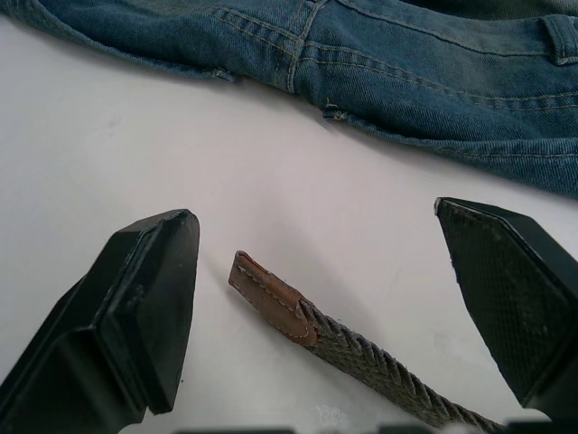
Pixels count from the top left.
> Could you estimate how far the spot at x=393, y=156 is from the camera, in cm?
approximately 19.6 cm
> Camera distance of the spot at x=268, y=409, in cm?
approximately 11.5 cm
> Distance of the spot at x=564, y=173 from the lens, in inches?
approximately 7.6 in
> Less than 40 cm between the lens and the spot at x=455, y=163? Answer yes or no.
yes
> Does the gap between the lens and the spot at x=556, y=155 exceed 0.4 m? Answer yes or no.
no
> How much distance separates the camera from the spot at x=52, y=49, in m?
approximately 0.223 m
